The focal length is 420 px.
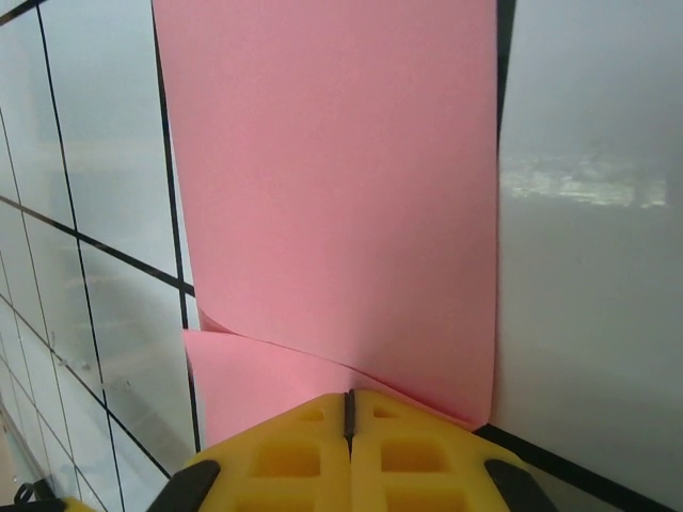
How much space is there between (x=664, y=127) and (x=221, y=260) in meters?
0.104

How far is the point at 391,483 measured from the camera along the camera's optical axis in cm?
5.8

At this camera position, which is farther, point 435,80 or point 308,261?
point 308,261

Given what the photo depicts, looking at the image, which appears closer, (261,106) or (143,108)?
(261,106)

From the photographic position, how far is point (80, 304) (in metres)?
0.225

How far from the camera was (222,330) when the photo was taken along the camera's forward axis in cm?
13.0

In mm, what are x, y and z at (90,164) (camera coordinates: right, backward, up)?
(-104, -173, 40)

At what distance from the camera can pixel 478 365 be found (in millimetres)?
74

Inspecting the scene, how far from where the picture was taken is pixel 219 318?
0.423 ft

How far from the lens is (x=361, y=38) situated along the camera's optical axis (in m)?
0.075

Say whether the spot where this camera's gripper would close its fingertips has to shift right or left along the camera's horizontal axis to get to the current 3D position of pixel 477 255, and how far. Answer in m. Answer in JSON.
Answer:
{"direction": "right", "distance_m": 0.020}

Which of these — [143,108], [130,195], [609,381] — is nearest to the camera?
[609,381]

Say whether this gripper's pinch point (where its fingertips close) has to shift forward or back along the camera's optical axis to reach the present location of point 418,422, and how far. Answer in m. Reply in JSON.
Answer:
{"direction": "back", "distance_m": 0.019}

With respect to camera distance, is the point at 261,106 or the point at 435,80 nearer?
the point at 435,80

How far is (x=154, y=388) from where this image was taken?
0.179 meters

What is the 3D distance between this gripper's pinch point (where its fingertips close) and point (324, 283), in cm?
3.0

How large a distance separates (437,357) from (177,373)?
4.58 inches

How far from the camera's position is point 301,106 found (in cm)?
8.8

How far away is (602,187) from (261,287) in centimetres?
8.0

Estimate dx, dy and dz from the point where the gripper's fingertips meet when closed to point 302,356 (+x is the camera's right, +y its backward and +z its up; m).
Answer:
(-0.012, -0.012, 0.010)

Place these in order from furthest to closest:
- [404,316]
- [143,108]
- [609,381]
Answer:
[143,108] → [404,316] → [609,381]

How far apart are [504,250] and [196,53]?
92 mm

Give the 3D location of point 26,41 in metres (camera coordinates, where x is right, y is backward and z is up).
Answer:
(-0.145, -0.193, 0.101)

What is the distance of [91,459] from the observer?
0.935 feet

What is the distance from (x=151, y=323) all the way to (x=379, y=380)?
11.3 cm

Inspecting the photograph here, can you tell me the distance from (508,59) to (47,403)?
0.422 m

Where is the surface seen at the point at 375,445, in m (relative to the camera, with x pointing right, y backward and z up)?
(0.006, -0.068, -0.030)
